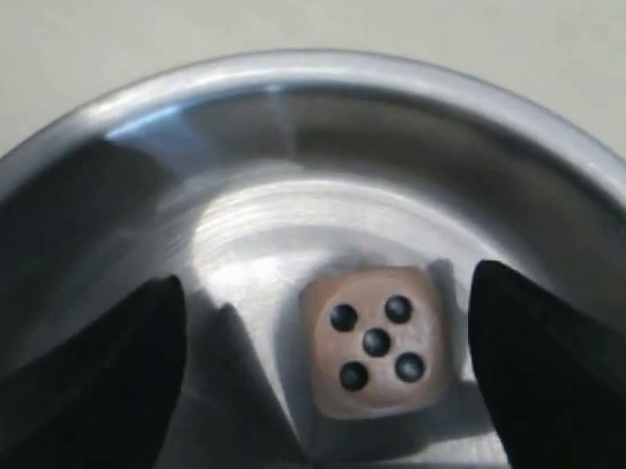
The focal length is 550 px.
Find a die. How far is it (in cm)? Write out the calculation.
Location: (376, 330)
Edges: (366, 270), (388, 415)
Size in pixels = √((388 - 366)² + (415 - 270)²) = 147 px
Real size ≈ 2.8 cm
Depth = focal length × real size / size in pixels = 550 × 2.8 / 147 = 10.5 cm
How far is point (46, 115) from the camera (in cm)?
15.7
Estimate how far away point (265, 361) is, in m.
0.139
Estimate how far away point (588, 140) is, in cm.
10.6
